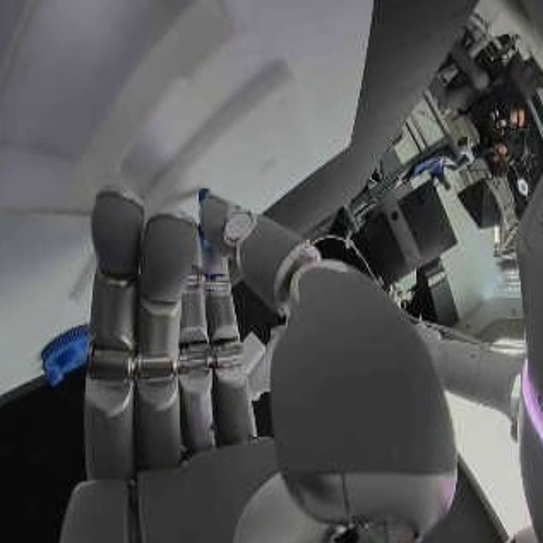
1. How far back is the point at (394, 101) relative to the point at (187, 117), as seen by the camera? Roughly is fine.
About 0.11m.
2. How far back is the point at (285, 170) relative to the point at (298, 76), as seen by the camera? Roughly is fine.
About 0.09m.
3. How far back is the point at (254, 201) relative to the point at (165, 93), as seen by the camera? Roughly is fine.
About 0.14m.
